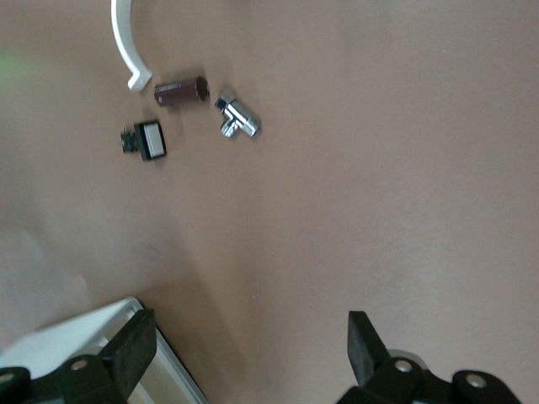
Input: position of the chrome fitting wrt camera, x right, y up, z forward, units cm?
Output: (-4.3, 10.3, 38.3)
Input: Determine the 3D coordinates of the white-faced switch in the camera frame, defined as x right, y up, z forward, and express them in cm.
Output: (-16.3, 8.2, 41.8)
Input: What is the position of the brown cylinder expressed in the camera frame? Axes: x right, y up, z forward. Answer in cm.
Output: (-10.8, 13.6, 38.6)
